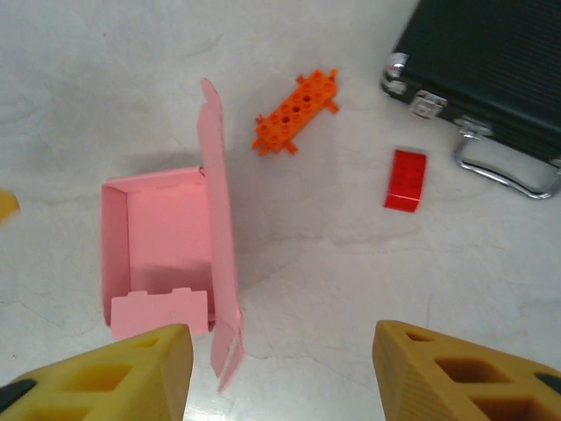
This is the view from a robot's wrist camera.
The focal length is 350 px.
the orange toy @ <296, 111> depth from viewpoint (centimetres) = 37.1
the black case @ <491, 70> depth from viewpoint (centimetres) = 30.1
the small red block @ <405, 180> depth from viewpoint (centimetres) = 34.2
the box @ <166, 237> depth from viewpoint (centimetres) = 38.1
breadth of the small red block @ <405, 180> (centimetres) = 3.3
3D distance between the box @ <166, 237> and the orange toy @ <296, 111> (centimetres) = 19.7
